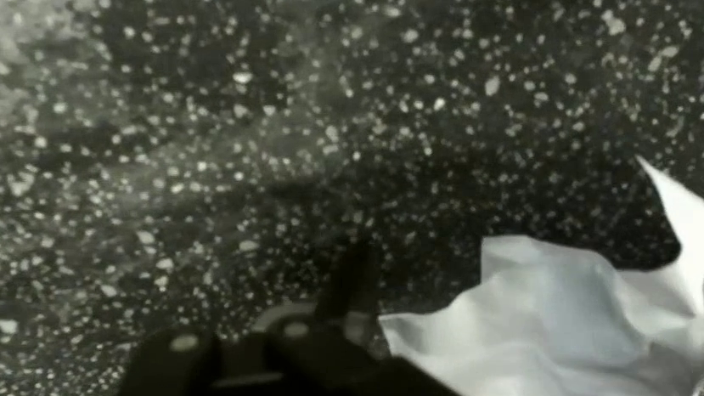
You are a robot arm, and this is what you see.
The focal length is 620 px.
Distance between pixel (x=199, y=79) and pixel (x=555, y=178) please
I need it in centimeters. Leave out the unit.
8.1
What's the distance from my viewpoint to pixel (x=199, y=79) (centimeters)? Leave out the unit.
12.8
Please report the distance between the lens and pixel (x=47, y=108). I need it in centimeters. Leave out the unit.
13.4
